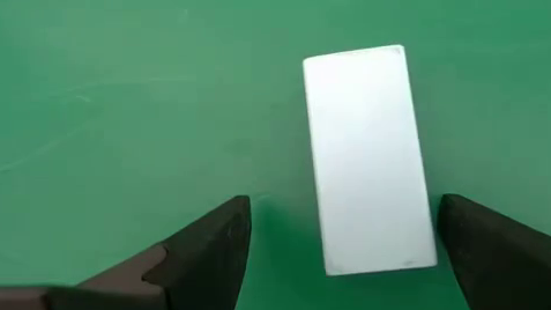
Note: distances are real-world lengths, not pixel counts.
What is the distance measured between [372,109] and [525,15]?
0.197 ft

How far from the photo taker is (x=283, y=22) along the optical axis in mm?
120

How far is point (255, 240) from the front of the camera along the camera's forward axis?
115mm

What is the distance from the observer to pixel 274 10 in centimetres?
12.1

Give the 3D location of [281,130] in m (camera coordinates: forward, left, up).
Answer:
(0.116, -0.002, 0.008)

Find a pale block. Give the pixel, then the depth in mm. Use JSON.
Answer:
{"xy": [367, 159], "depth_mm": 88}

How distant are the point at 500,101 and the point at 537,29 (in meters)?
0.024

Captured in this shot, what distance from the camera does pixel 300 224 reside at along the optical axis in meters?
0.112

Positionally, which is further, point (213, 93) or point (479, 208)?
point (213, 93)

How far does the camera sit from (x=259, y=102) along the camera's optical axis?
11.9 centimetres

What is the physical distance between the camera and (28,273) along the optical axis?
5.10 inches

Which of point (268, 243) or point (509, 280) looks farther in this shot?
point (268, 243)

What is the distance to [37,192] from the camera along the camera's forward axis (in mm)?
133

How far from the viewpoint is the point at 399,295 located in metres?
0.104

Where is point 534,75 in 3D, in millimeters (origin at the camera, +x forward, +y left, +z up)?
(100, -74, 23)

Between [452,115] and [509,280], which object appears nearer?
[509,280]

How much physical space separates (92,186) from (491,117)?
0.126 m

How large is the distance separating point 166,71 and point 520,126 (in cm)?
11.1
